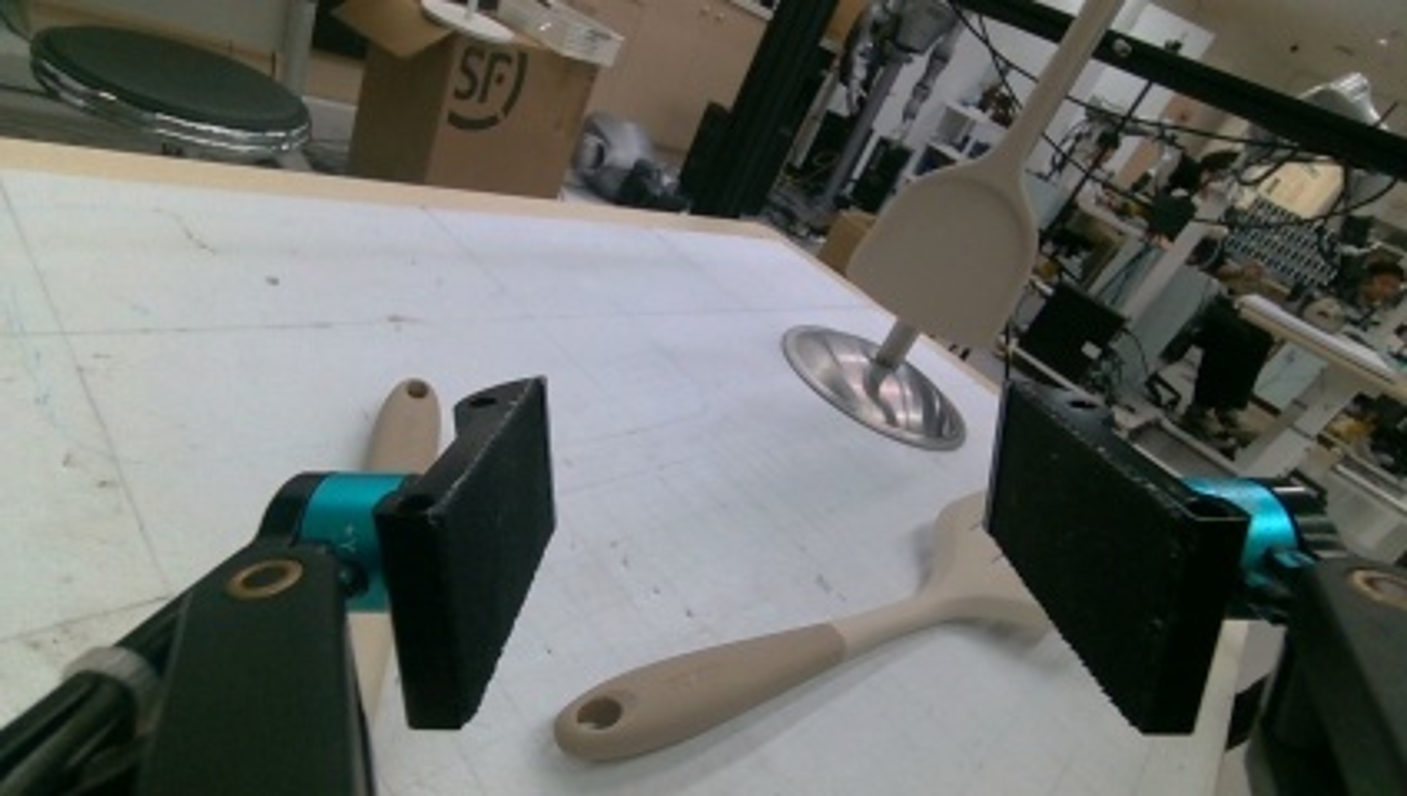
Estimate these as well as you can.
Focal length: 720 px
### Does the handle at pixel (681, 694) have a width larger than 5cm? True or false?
False

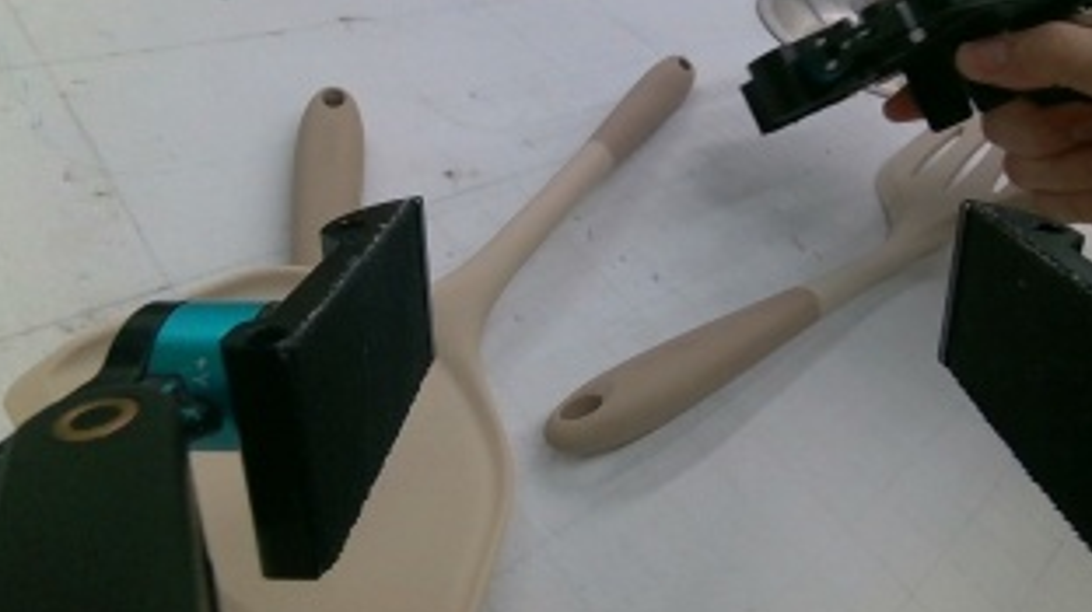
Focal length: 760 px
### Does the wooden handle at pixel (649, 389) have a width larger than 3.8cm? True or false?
False

